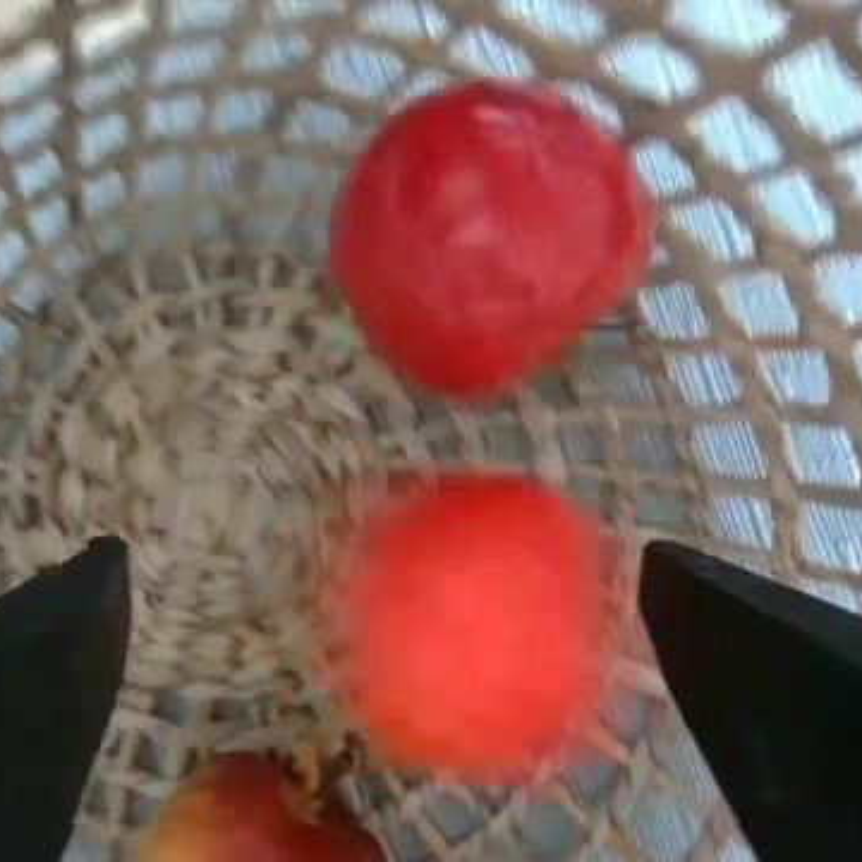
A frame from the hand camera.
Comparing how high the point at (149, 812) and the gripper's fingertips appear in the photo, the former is lower.
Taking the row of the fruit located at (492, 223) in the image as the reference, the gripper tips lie below it.
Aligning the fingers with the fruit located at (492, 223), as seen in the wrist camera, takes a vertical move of 1.6 inches up.
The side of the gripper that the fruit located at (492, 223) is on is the right.
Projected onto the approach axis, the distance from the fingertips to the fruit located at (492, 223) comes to 2.8 inches.
